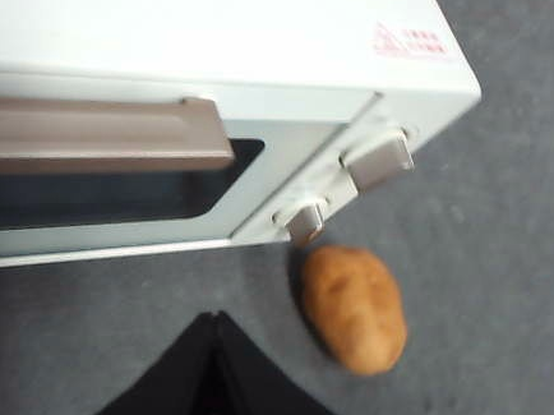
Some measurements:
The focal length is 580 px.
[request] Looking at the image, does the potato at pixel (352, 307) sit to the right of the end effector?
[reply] Yes.
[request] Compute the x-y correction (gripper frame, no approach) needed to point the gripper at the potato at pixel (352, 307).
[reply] The in-plane displacement from the gripper axis to the potato at pixel (352, 307) amounts to 0.095 metres right and 0.128 metres down.
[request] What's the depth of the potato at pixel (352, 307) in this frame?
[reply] The estimated depth of the potato at pixel (352, 307) from the camera is 0.397 metres.
